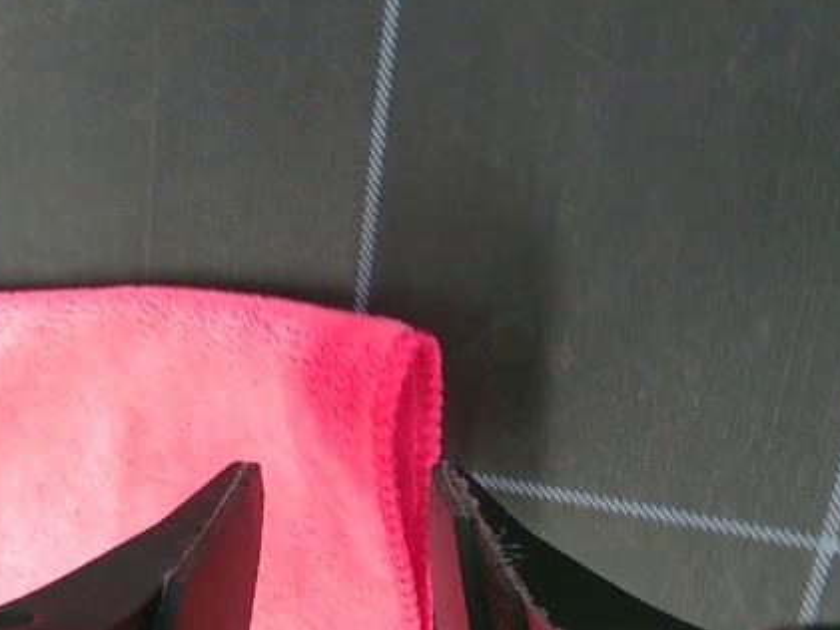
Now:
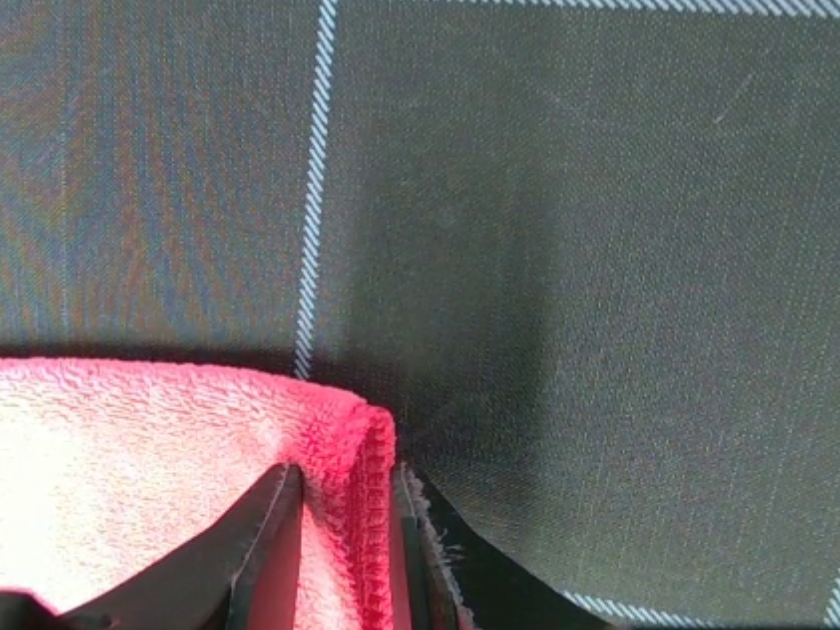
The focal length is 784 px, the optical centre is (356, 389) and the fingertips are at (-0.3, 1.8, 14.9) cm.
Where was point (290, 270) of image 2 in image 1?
[354, 206]
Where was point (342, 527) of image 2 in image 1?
[391, 459]
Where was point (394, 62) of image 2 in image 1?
[451, 26]
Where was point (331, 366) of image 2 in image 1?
[386, 292]
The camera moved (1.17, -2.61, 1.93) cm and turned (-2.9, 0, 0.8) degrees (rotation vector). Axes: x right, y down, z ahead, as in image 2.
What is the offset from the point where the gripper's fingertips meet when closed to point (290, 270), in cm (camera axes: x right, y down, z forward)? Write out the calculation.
Match in image 1: (354, 206)
Lens distortion: small
With the camera's turn undone = (354, 206) rotated by (2.9, 0, -0.8) degrees = (351, 164)
Parallax in y = 164 - 270 = -106 px
Pixels from centre = 164 - 389 = -225 px
Depth = (focal length · move down - pixels from centre · move ahead) / parallax = (784 · (-2.61) - (-225) · 1.93) / (-106) = (-2046.24 - (-434.25)) / (-106) = -1611.99 / (-106) = 15.2 cm
Right of the camera = (x - centre x) · depth / focal length = (290 - 356) · 15.2 / 784 = -1.3 cm
Down from the camera = (y - centre y) · depth / focal length = (270 - 389) · 15.2 / 784 = -2.3 cm
From the fingertips = (right, down, depth) - fingertips = (-1.3, -2.3, 15.2) - (-0.3, 1.8, 14.9) = (-1.0, -4.1, 0.3) cm
Would the fingertips close on that exact spot? no
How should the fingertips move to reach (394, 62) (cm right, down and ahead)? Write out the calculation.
Match in image 1: (451, 26)
Lens distortion: small
With the camera's turn undone = (451, 26) rotated by (2.9, 0, -0.8) degrees = (448, -25)
Parallax in y = -25 - 62 = -87 px
Pixels from centre = -25 - 389 = -414 px
Depth = (focal length · move down - pixels from centre · move ahead) / parallax = (784 · (-2.61) - (-414) · 1.93) / (-87) = (-2046.24 - (-799.02)) / (-87) = -1247.22 / (-87) = 14.3 cm
Right of the camera = (x - centre x) · depth / focal length = (394 - 356) · 14.3 / 784 = 0.7 cm
Down from the camera = (y - centre y) · depth / focal length = (62 - 389) · 14.3 / 784 = -6.0 cm
From the fingertips = (right, down, depth) - fingertips = (0.7, -6.0, 14.3) - (-0.3, 1.8, 14.9) = (1.0, -7.8, -0.6) cm
Would the fingertips close on that exact spot? no
